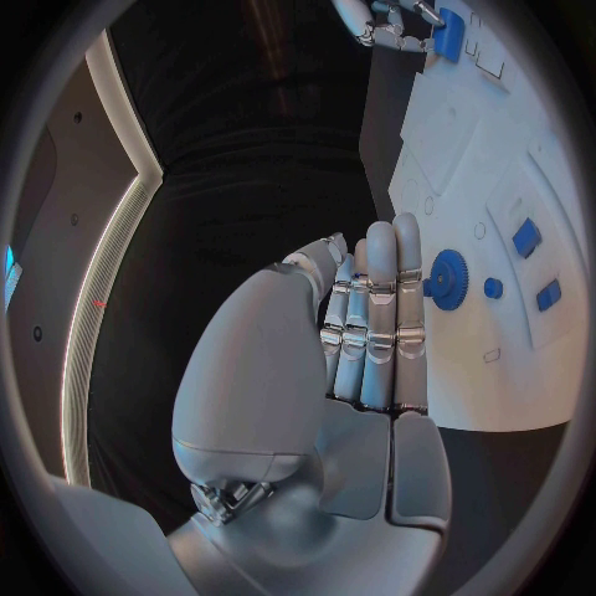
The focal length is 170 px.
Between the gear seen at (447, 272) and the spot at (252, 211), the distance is 82.0 centimetres.
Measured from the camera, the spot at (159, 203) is 92.0 centimetres away.
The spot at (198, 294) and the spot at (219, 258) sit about 17.7 centimetres from each other.
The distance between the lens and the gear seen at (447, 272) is 15.0 centimetres.
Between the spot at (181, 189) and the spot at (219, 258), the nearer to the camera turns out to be the spot at (219, 258).
